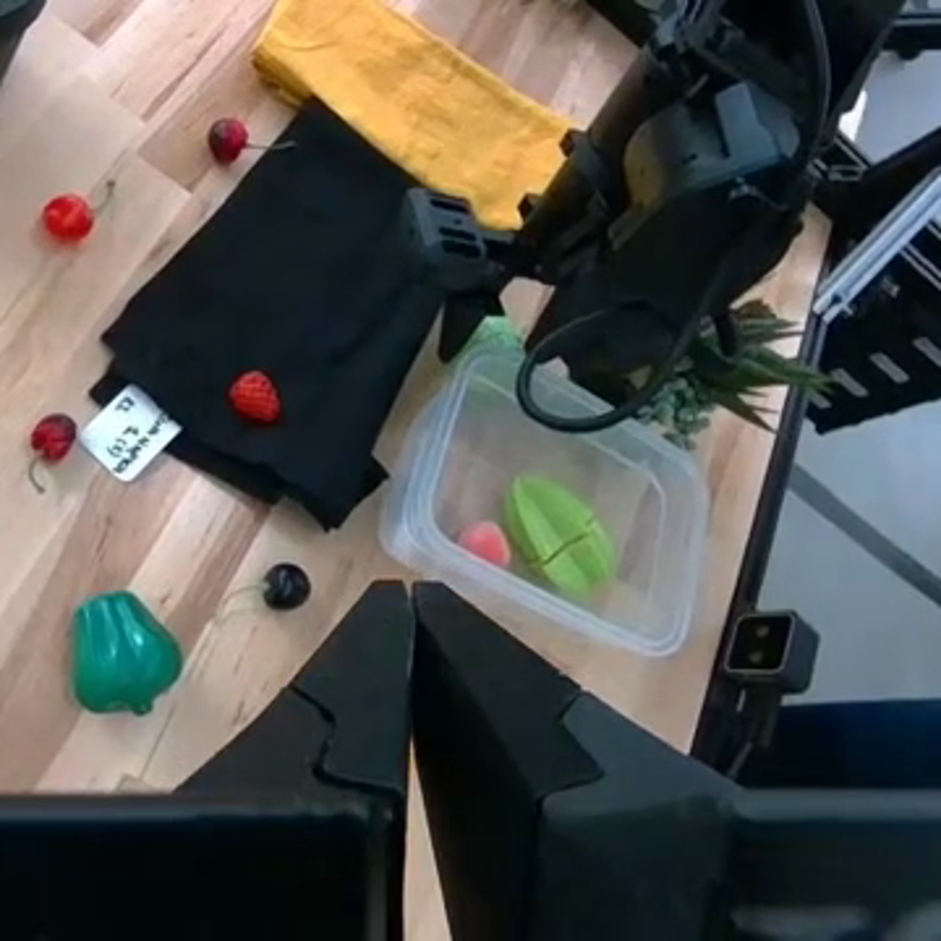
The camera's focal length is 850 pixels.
**Pretend the robot grabs the white tag and brings it to the black cloth @ x=291, y=296. Does the gripper carry it left or right in the frame?**
right

**Horizontally in the frame, is the hand to the right or left of the red berry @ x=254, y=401?**
right

